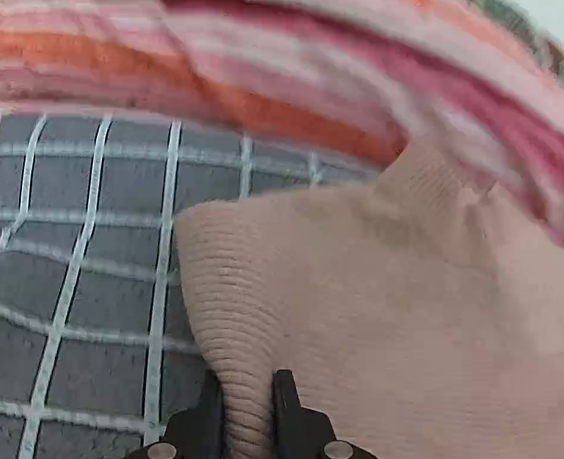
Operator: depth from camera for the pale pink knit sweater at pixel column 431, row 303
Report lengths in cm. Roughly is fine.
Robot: 18 cm
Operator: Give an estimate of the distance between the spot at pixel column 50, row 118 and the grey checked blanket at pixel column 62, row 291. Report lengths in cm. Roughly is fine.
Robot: 12 cm
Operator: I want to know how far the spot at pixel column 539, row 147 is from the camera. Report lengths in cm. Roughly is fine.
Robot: 28 cm
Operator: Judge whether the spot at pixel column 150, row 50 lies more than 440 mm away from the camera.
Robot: Nope
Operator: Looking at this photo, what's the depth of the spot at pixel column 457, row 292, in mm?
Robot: 199 mm
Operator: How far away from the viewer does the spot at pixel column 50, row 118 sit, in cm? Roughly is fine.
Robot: 19 cm
